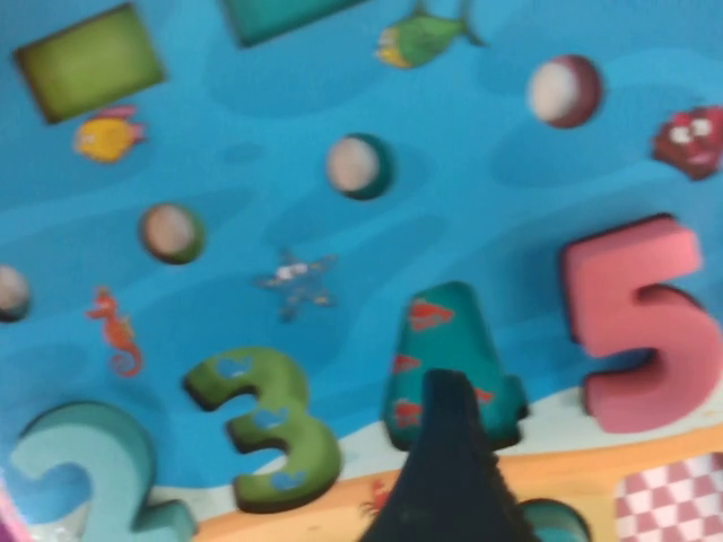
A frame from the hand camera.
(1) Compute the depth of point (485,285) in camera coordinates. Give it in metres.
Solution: Approximately 0.150 m.
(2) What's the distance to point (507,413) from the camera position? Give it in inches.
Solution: The depth is 6.2 in.
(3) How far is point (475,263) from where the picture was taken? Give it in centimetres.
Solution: About 14.9 cm.
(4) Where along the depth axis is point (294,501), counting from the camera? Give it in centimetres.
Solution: Roughly 16.9 cm from the viewpoint.
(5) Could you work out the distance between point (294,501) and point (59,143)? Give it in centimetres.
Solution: Close to 9.8 cm.
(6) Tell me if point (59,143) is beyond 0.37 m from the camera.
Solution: no
